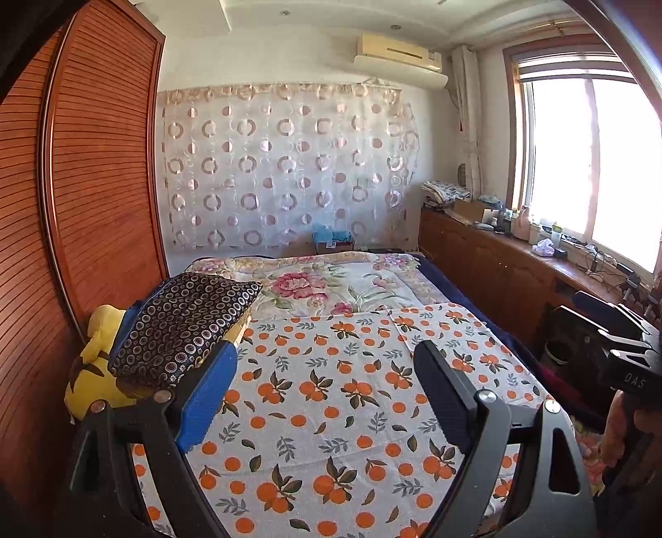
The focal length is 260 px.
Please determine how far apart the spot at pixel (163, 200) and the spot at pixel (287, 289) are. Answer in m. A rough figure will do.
about 1.50m

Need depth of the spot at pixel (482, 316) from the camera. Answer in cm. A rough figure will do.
about 103cm

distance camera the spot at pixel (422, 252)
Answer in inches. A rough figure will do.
about 88in

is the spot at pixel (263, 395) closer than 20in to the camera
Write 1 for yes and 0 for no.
1

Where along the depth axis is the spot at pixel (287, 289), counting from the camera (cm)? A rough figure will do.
about 116cm

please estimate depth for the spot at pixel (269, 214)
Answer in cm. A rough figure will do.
about 202cm

